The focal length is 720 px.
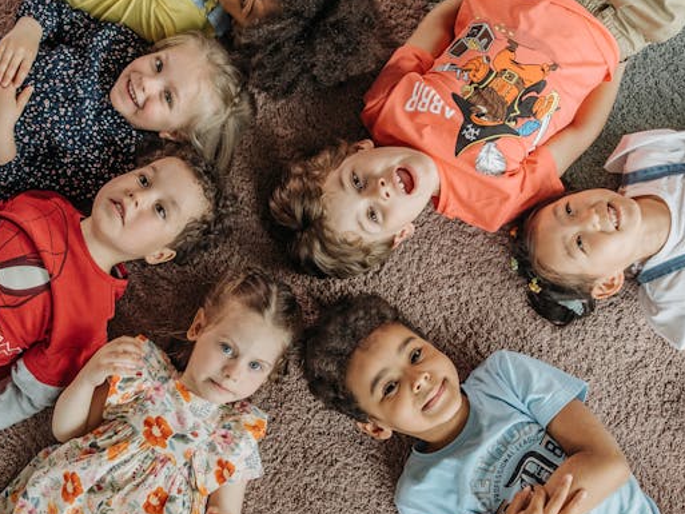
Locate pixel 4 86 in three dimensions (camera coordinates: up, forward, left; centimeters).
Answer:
(29, 122, 58)

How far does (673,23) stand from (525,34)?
279mm

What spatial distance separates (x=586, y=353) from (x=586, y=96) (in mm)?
487

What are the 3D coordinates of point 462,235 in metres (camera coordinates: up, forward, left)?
(0.04, 1.41, -0.24)

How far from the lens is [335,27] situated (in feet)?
3.99

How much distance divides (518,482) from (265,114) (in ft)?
2.71

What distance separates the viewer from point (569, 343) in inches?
54.7

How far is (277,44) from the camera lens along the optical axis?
1.22m

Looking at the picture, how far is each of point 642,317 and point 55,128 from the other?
1.15 metres

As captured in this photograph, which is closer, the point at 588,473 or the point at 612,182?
the point at 588,473

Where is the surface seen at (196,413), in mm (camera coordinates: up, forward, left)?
(-269, 1242, 251)

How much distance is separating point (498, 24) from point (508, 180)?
0.28 m

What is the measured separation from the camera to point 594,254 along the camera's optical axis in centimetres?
122

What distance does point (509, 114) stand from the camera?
1.26 metres

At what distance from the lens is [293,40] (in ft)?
4.02

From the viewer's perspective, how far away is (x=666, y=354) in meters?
1.39

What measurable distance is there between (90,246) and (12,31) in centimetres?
41

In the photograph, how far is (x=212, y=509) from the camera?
1.26m

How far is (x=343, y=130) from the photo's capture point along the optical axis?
1414 mm

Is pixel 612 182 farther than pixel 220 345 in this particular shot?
Yes
